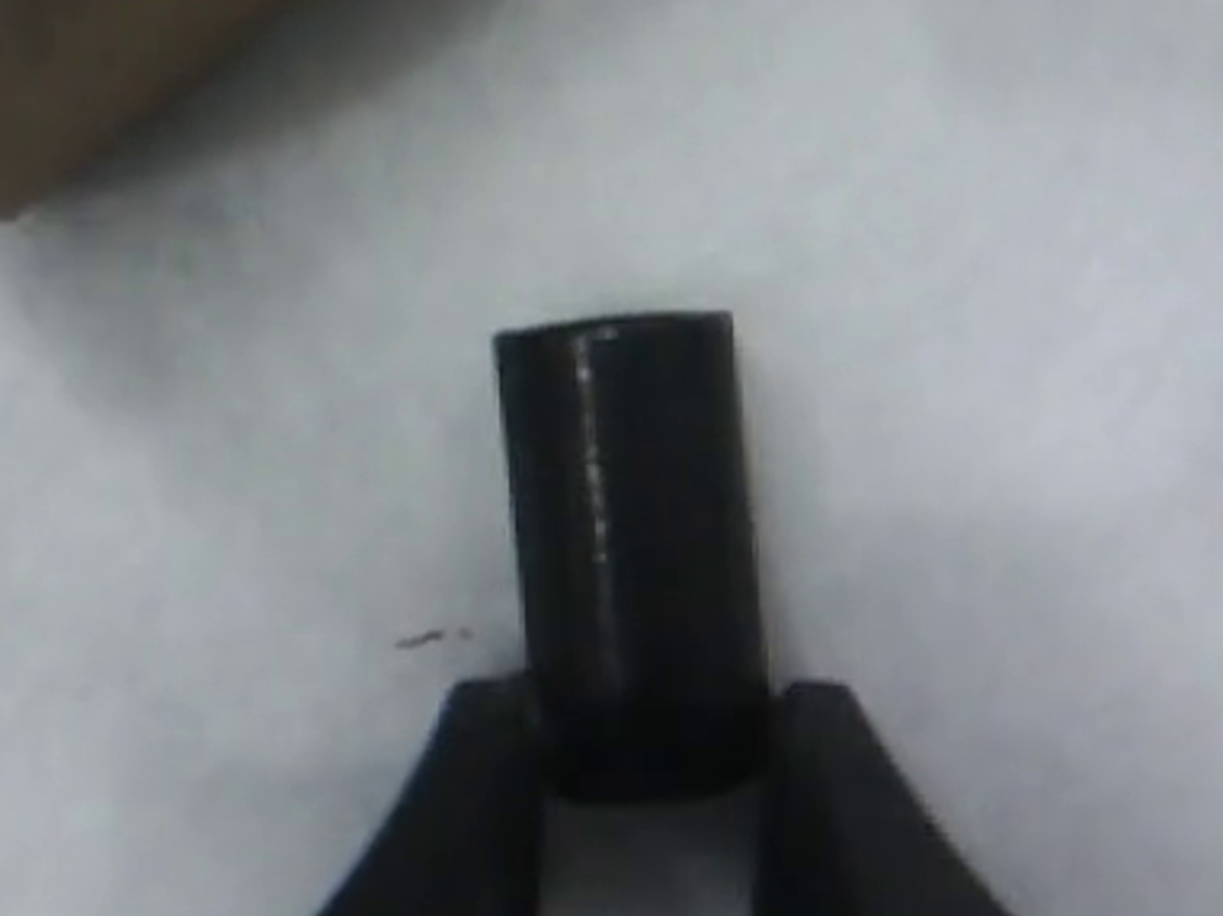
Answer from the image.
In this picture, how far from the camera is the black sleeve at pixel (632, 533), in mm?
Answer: 110 mm.
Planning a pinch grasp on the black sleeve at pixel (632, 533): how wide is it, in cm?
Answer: 1.8 cm.
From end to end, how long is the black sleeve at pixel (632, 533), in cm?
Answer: 3.4 cm.
